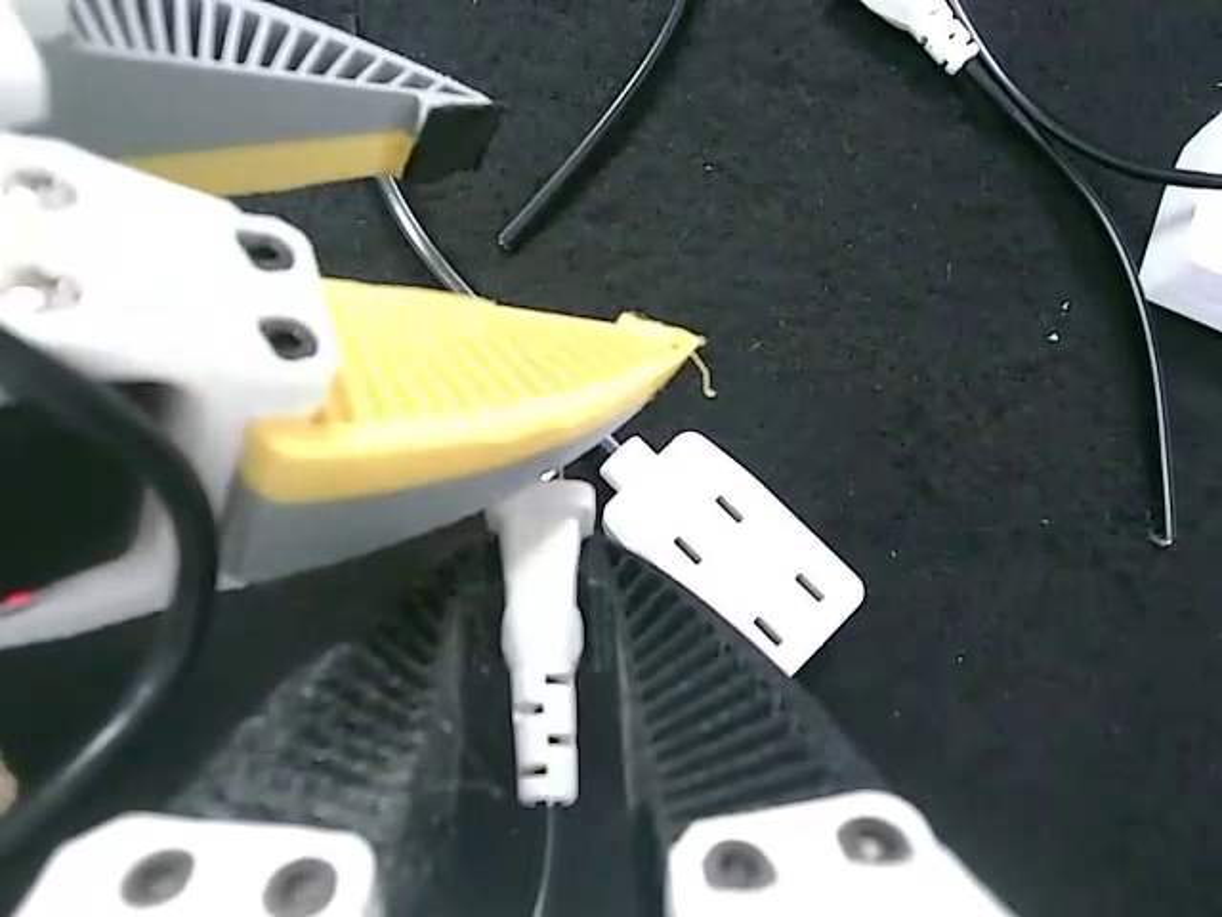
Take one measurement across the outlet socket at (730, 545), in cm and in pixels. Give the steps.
Actual span ≈ 5.7 cm
Opposite edges: (614, 453), (836, 630)
Span in pixels = √((836 − 614)² + (630 − 453)²) = 284 px
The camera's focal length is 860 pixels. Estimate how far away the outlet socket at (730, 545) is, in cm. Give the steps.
Distance from the camera = focal length × actual span / span in pixels = 860 × 5.7 / 284 = 17.3 cm
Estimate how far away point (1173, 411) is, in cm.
20.1
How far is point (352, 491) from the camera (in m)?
0.083
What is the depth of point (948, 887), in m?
0.070
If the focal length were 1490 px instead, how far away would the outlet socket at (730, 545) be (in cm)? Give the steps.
Distance from the camera = focal length × actual span / span in pixels = 1490 × 5.7 / 284 = 29.9 cm
